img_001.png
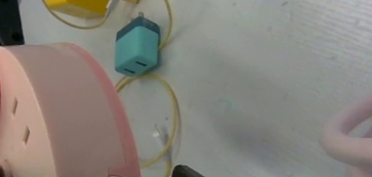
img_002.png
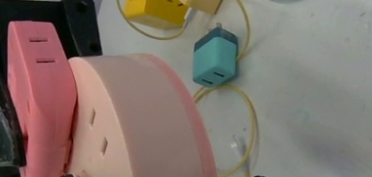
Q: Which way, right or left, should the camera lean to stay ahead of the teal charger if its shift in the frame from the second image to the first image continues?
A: left
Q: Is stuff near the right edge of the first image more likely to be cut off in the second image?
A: yes
